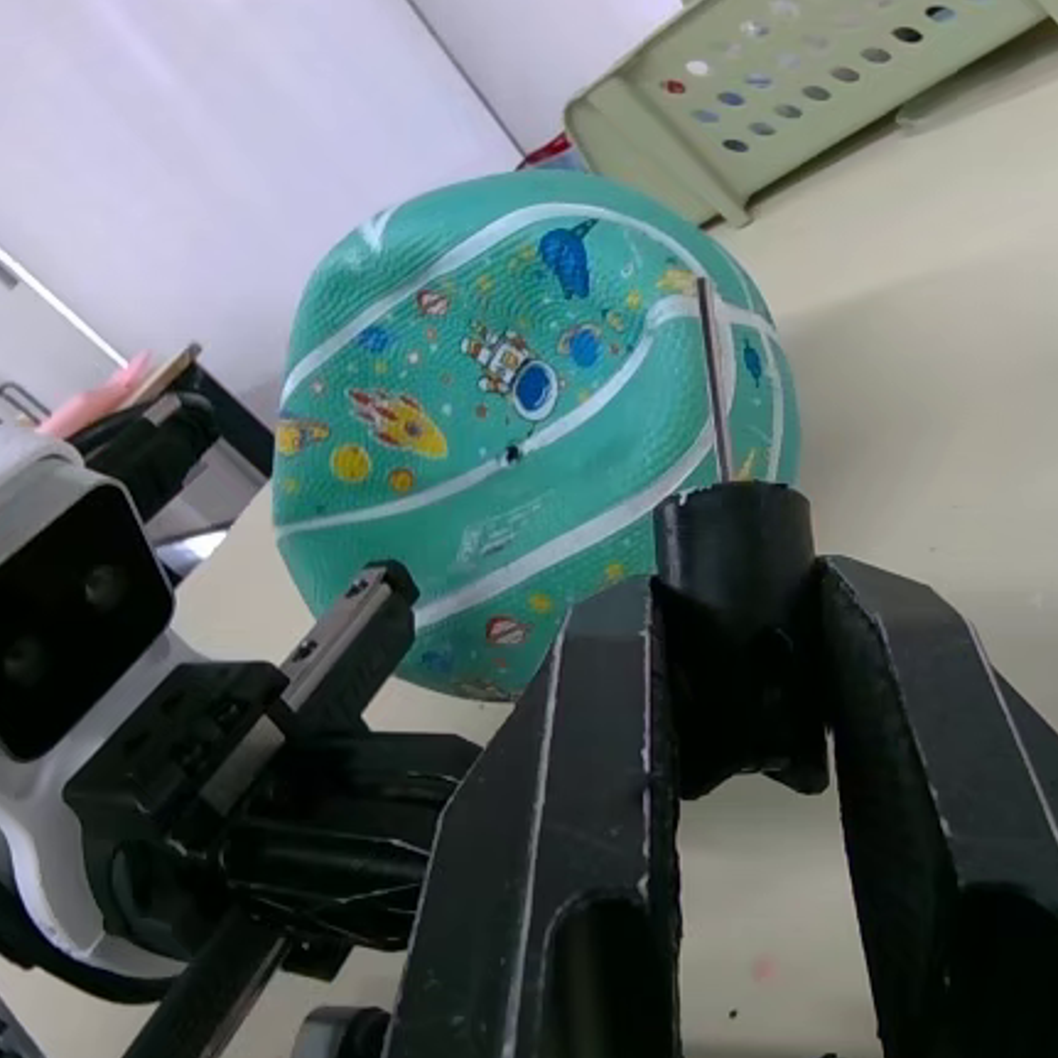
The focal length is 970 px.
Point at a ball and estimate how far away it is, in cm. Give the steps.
Pixel: (492, 416)
Edge pixels: (293, 573), (715, 244)
Apparent span = sqrt((715 - 293)**2 + (573 - 244)**2) = 535 px
Physical span ~ 16.1 cm
Depth = focal length * physical span / apparent span = 970 * 16.1 / 535 = 29.2 cm
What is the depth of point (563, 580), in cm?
24.2
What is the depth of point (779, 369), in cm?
26.2
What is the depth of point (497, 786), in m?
0.068
